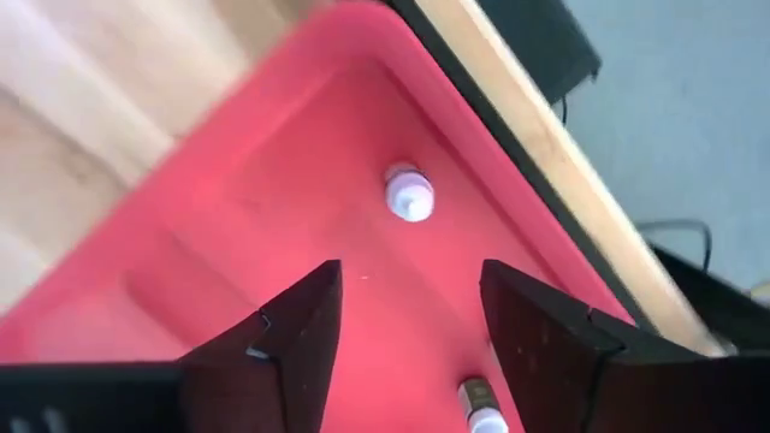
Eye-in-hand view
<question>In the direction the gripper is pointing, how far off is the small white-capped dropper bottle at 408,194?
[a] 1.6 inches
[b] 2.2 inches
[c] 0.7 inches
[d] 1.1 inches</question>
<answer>a</answer>
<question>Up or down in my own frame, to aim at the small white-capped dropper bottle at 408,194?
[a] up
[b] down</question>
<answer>a</answer>
